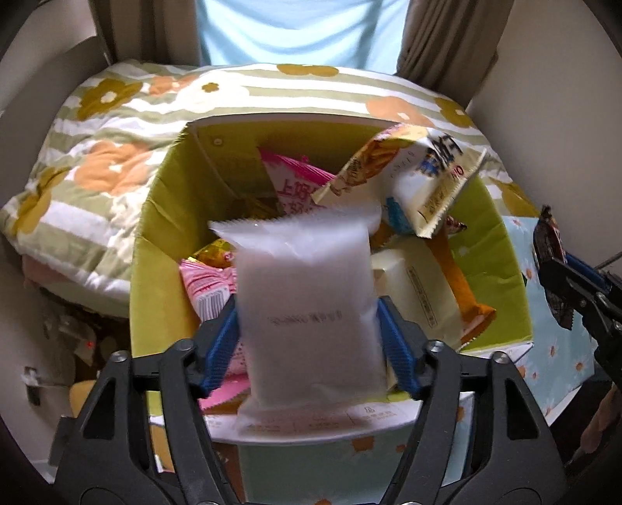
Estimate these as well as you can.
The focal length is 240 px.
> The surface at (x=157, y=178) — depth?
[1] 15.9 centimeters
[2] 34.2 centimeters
[1] 15.9 centimeters
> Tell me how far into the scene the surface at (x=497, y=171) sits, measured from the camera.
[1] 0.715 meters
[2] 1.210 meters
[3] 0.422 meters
[1] 0.715 meters
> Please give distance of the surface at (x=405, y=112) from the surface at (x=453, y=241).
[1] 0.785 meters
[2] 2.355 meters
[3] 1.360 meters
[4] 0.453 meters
[1] 0.785 meters
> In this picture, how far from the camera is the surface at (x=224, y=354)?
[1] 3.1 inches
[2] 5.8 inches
[1] 3.1 inches
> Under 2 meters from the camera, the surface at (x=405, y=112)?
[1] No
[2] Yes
[2] Yes
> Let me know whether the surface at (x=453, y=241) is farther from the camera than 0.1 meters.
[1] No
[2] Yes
[2] Yes
